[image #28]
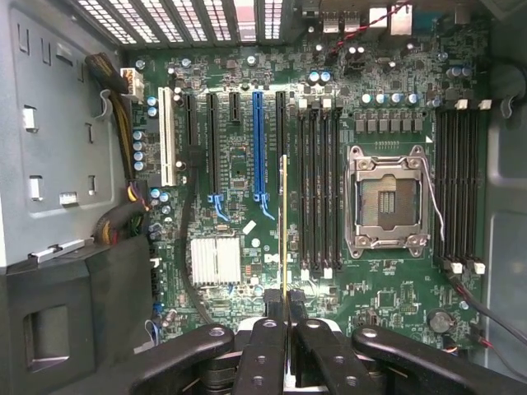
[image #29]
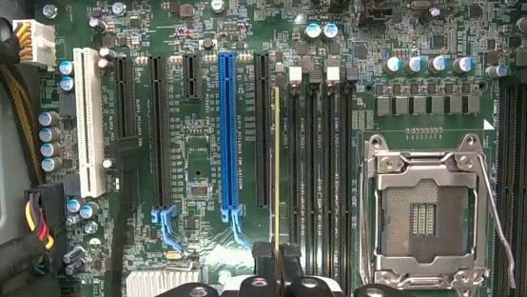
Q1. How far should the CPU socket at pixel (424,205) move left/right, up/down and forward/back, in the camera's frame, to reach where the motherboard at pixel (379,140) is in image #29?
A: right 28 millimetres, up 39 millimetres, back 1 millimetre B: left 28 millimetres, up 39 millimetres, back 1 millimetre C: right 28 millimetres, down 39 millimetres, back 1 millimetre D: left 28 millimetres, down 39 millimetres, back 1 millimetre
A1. B: left 28 millimetres, up 39 millimetres, back 1 millimetre

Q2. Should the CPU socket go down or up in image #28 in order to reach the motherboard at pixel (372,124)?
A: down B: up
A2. B: up

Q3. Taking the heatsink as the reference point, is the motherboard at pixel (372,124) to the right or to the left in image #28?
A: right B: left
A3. A: right

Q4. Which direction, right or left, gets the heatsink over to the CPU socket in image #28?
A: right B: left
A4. A: right

